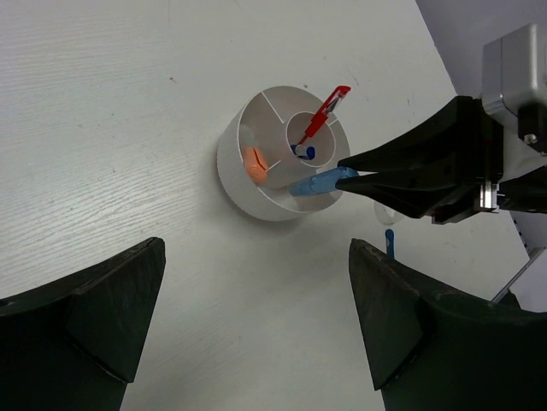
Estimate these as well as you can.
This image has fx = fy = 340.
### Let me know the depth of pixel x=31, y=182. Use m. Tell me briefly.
From the lens, pixel x=31, y=182 is about 0.333 m away.

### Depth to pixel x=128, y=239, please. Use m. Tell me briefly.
The camera is separated from pixel x=128, y=239 by 0.365 m.

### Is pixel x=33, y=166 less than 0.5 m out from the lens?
Yes

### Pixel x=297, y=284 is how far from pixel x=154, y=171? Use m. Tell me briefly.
The distance of pixel x=154, y=171 from pixel x=297, y=284 is about 0.232 m.

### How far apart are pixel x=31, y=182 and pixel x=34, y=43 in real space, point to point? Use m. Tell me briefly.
The segment joining pixel x=31, y=182 and pixel x=34, y=43 has a length of 0.156 m.

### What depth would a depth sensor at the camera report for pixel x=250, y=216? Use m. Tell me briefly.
The distance from the camera to pixel x=250, y=216 is 0.436 m.

